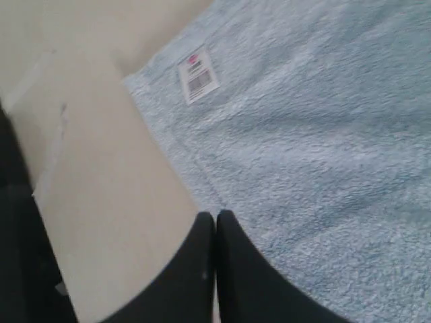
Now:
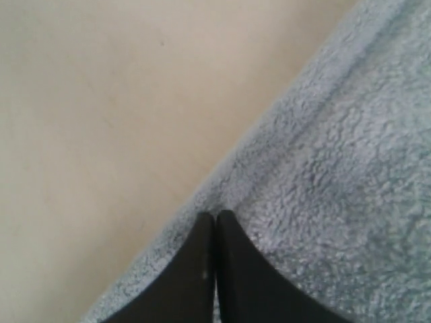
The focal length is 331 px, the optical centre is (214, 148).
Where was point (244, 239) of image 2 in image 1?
on the gripper
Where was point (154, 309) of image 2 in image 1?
on the gripper
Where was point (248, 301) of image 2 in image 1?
on the gripper
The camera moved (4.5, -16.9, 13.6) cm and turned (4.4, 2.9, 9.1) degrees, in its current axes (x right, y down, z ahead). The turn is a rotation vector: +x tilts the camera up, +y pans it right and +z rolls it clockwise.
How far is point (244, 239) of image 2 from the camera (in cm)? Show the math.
Same point in image 1: it moves with the camera, so can't triangulate
Depth by eye ≈ 9.5 cm
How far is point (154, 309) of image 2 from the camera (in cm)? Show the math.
Same point in image 1: it moves with the camera, so can't triangulate
Depth by eye ≈ 6.2 cm
